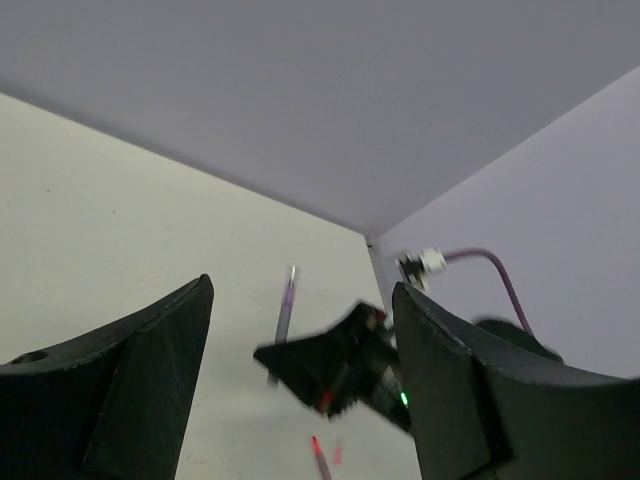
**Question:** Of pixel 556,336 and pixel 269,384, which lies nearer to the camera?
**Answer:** Pixel 269,384.

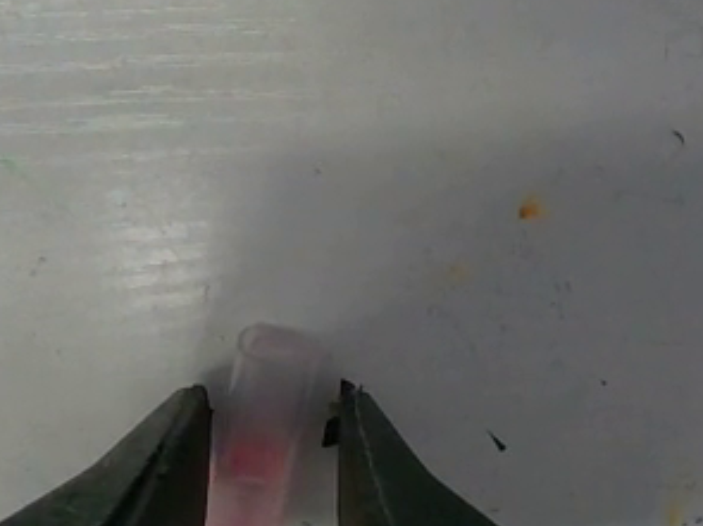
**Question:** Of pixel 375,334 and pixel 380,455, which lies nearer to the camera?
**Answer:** Pixel 380,455.

